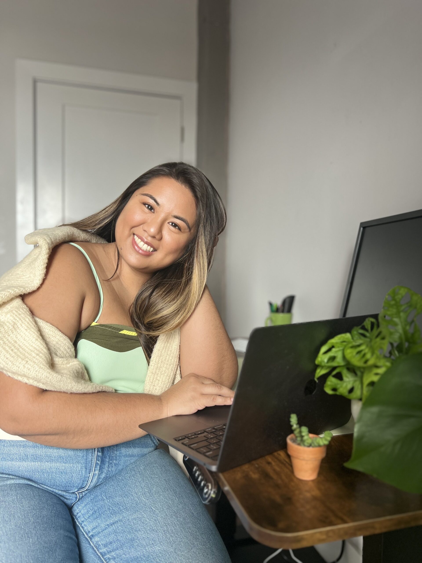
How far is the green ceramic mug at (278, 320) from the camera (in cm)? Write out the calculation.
Endpoints: (265, 319), (292, 318)
Physical span ≈ 9.9 cm
Apparent span = √((292 − 265)² + (319 − 318)²) = 27 px
Focal length ≈ 460 px
Depth = focal length × physical span ÷ apparent span = 460 × 9.9 ÷ 27 = 168.7 cm
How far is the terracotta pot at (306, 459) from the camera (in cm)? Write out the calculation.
Endpoints: (286, 440), (325, 454)
Physical span ≈ 5.2 cm
Apparent span = √((325 − 286)² + (454 − 440)²) = 41 px
Depth = focal length × physical span ÷ apparent span = 460 × 5.2 ÷ 41 = 58.3 cm
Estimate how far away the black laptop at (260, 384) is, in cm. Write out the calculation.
Endpoints: (140, 425), (365, 317)
Physical span ≈ 32.4 cm
Apparent span = √((365 − 140)² + (425 − 317)²) = 250 px
Depth = focal length × physical span ÷ apparent span = 460 × 32.4 ÷ 250 = 59.6 cm
